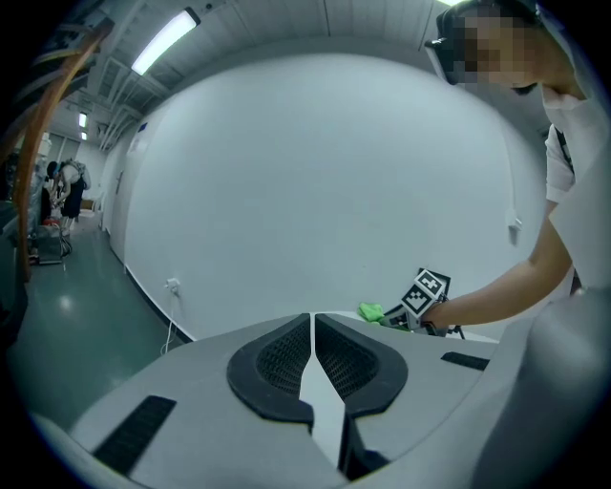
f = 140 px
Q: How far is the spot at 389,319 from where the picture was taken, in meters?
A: 0.360
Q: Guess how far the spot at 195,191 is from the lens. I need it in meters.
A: 0.659
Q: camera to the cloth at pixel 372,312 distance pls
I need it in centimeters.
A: 40.6
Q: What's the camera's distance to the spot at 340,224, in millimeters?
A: 528
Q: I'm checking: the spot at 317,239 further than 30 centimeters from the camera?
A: yes
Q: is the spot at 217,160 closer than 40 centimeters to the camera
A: no
